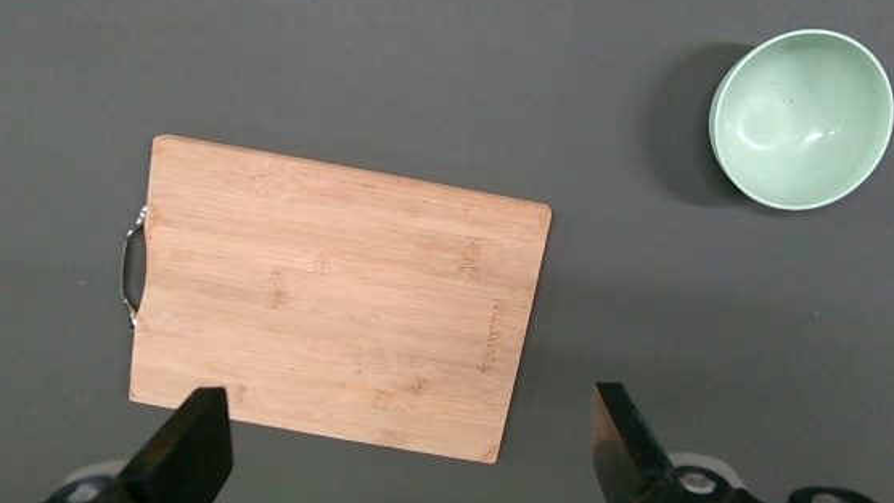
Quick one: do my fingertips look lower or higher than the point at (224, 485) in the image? higher
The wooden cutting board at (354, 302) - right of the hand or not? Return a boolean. false
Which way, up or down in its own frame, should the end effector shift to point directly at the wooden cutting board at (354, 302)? down
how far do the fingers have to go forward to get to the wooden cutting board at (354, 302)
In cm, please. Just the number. 35.9
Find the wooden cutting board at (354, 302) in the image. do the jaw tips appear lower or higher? lower
